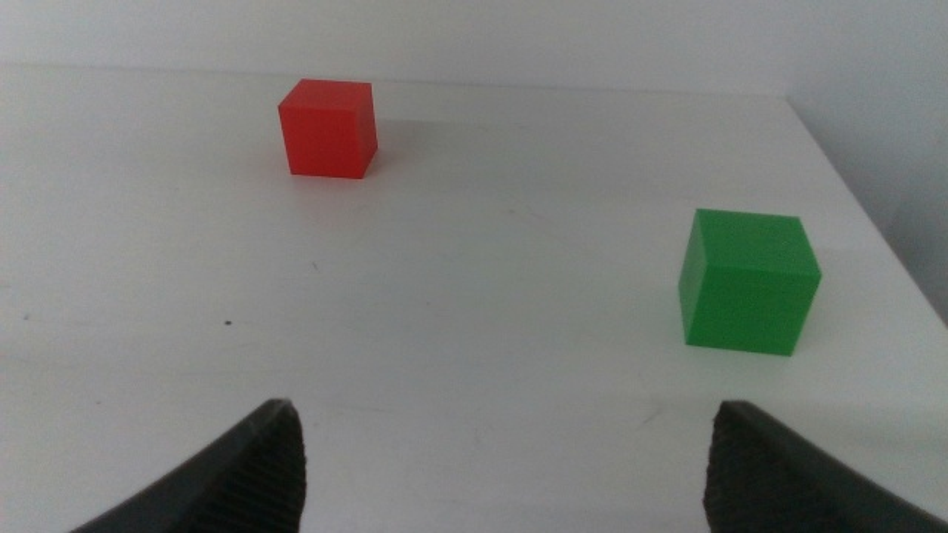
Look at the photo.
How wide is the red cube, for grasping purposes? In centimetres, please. 7
